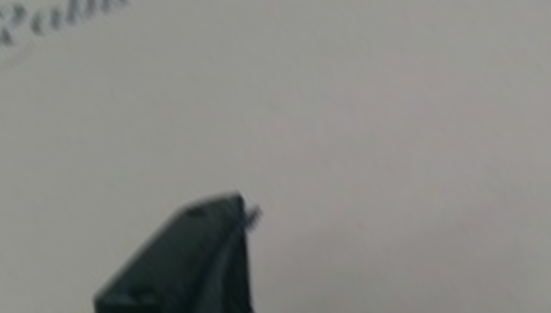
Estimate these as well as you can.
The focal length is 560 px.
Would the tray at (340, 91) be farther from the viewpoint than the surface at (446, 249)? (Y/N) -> Y
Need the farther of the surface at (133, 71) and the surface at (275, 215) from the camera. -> surface at (133, 71)
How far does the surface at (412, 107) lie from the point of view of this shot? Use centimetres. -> 19.6
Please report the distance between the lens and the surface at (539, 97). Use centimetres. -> 19.4
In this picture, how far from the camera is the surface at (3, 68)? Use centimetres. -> 22.4
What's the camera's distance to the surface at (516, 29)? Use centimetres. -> 21.6
